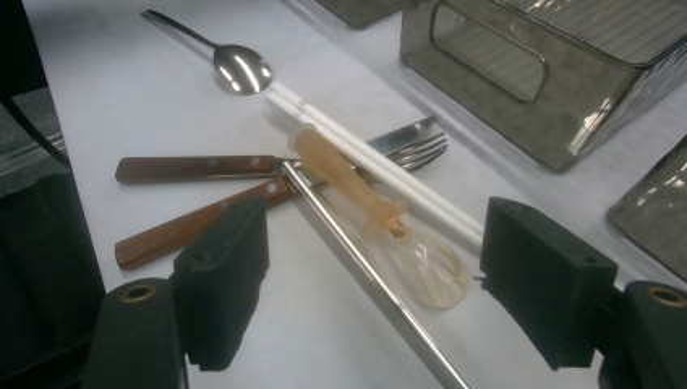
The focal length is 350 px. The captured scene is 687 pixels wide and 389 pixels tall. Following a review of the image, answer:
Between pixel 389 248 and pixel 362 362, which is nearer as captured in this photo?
pixel 362 362

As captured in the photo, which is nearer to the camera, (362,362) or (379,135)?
(362,362)

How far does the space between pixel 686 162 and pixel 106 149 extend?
321 mm

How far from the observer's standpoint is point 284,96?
236 mm

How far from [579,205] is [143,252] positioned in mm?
240

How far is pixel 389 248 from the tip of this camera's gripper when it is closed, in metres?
0.082

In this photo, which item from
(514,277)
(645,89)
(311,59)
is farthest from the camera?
(311,59)

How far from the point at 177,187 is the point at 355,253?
0.120 m

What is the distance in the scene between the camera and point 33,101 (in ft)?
4.026

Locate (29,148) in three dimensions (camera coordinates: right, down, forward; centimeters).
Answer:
(-99.9, -14.8, 111.6)

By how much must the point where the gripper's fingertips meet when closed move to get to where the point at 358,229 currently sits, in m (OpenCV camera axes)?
(0.000, 0.013, 0.084)

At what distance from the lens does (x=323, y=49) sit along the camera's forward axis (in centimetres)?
29.6

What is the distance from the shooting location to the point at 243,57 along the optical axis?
27.3 cm

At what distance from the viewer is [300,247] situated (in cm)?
19.2

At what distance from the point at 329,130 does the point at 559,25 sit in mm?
231

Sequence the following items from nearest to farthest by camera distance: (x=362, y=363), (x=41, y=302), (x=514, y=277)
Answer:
1. (x=514, y=277)
2. (x=362, y=363)
3. (x=41, y=302)

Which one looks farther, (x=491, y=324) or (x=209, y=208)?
(x=209, y=208)

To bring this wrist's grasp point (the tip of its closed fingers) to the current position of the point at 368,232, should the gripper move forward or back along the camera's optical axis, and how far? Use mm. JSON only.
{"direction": "forward", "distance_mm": 67}

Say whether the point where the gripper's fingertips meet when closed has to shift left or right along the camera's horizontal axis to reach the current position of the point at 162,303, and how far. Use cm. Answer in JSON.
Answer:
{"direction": "left", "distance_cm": 4.0}

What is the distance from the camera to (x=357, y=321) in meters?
0.168

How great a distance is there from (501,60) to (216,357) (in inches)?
11.11

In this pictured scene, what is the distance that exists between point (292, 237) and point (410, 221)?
6.7 centimetres

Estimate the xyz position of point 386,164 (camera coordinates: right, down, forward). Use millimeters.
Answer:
(25, -18, 205)

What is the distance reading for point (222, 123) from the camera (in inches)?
9.83

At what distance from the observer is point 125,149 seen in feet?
0.786

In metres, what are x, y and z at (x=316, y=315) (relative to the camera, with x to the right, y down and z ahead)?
(-0.013, 0.059, 0.171)

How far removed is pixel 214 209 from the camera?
7.68 inches
